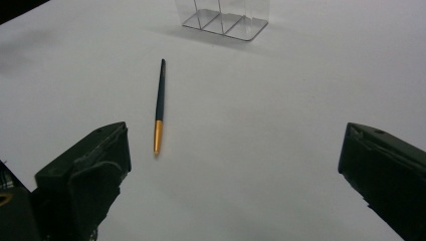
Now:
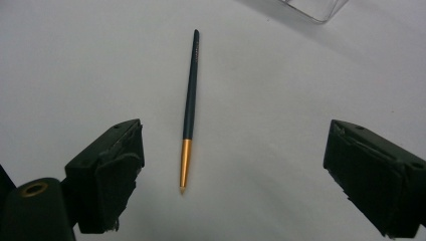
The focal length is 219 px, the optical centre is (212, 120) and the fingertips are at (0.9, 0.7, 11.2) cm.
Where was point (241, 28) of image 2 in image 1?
[195, 53]
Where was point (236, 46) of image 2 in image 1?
[192, 64]
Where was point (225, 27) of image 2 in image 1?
[183, 55]
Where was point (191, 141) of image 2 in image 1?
[162, 122]
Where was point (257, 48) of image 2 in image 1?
[207, 62]
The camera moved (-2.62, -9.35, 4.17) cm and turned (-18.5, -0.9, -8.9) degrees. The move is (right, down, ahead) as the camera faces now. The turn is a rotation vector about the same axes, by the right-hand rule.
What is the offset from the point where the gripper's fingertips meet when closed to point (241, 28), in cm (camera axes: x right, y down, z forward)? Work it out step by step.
Same point in image 1: (195, 53)
Lens distortion: small
With the camera's turn undone = (195, 53) rotated by (18.5, 0.9, 8.9) degrees = (214, -38)
Disparity in y = -38 − 28 = -66 px
Pixels from centre = -38 − 120 = -158 px
Depth = (focal length × move down − pixels from centre × move ahead) ÷ disparity = (219 × (-9.35) − (-158) × 4.17) ÷ (-66) = (-2047.65 − (-658.86)) ÷ (-66) = -1388.79 ÷ (-66) = 21.0 cm
Right of the camera = (x − centre x) × depth ÷ focal length = (241 − 212) × 21.0 ÷ 219 = 2.8 cm
Down from the camera = (y − centre y) × depth ÷ focal length = (28 − 120) × 21.0 ÷ 219 = -8.8 cm
Offset = (right, down, depth) − fingertips = (2.8, -8.8, 21.0) − (0.9, 0.7, 11.2) = (1.9, -9.5, 9.8) cm
Would the fingertips close on that exact spot? no
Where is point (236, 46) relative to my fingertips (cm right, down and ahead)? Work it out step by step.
Same point in image 1: (192, 64)
Lens distortion: small
With the camera's turn undone = (192, 64) rotated by (18.5, 0.9, 8.9) degrees = (209, -24)
Disparity in y = -24 − 46 = -70 px
Pixels from centre = -24 − 120 = -144 px
Depth = (focal length × move down − pixels from centre × move ahead) ÷ disparity = (219 × (-9.35) − (-144) × 4.17) ÷ (-70) = (-2047.65 − (-600.48)) ÷ (-70) = -1447.17 ÷ (-70) = 20.7 cm
Right of the camera = (x − centre x) × depth ÷ focal length = (236 − 212) × 20.7 ÷ 219 = 2.3 cm
Down from the camera = (y − centre y) × depth ÷ focal length = (46 − 120) × 20.7 ÷ 219 = -7.0 cm
Offset = (right, down, depth) − fingertips = (2.3, -7.0, 20.7) − (0.9, 0.7, 11.2) = (1.4, -7.7, 9.5) cm
Would the fingertips close on that exact spot? no
